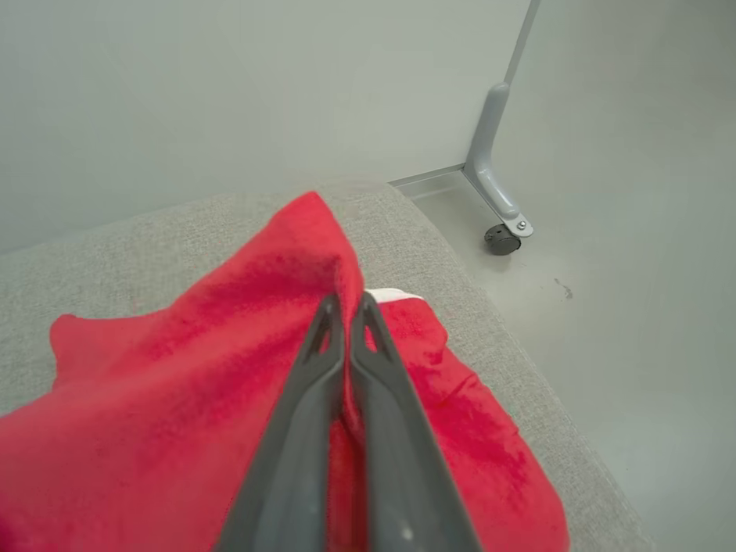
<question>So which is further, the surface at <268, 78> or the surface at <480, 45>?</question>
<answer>surface at <480, 45></answer>
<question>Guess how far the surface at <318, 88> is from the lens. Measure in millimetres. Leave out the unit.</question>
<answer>553</answer>
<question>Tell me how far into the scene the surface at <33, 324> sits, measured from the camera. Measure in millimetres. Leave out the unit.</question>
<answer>223</answer>
